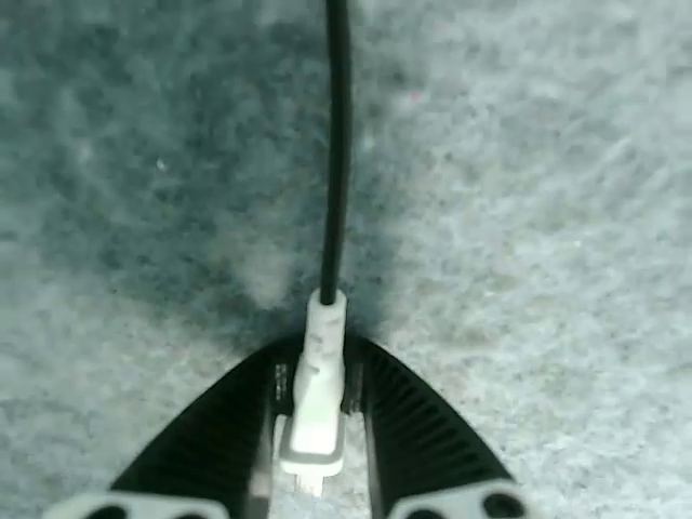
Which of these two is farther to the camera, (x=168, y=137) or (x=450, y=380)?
(x=450, y=380)

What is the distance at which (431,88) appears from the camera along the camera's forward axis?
0.278ft

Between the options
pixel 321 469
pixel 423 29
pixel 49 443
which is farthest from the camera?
pixel 49 443

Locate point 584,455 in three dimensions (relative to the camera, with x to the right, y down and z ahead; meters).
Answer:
(0.062, 0.053, 0.133)

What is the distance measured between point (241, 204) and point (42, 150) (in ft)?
0.122

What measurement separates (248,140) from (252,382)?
49 millimetres

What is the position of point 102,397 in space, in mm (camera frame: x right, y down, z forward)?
(-64, 35, 123)

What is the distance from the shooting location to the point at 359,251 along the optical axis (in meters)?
0.101

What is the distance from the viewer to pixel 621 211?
96mm

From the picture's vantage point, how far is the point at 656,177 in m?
0.092

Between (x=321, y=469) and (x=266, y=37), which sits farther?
(x=321, y=469)

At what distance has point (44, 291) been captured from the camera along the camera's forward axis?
0.106 metres

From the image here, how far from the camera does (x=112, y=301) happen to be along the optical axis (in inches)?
4.20

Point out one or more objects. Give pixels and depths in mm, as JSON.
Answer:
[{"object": "white plug", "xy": [316, 406], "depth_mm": 102}]

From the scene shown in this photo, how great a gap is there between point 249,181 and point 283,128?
12mm

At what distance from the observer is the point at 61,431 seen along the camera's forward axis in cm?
13.2

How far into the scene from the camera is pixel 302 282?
10.5 cm

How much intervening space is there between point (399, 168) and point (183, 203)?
0.139 ft
